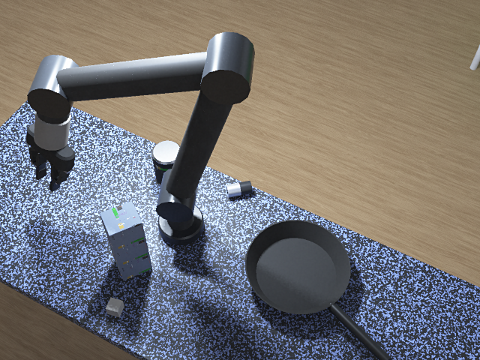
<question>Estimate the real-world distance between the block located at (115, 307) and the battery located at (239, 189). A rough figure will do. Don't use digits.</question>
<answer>Forty-two centimetres</answer>
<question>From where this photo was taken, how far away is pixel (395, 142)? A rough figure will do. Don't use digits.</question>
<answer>Two hundred forty-six centimetres</answer>
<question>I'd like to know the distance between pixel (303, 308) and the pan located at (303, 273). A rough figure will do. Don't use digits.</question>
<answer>Nine centimetres</answer>
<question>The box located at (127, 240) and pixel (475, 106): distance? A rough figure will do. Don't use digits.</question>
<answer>One hundred eighty-four centimetres</answer>
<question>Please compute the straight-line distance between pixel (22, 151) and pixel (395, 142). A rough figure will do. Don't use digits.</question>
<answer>One hundred forty-seven centimetres</answer>
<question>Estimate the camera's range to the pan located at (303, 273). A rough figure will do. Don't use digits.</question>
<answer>One hundred forty-two centimetres</answer>
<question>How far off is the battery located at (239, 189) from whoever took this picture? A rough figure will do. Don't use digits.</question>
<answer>One hundred fifty-two centimetres</answer>
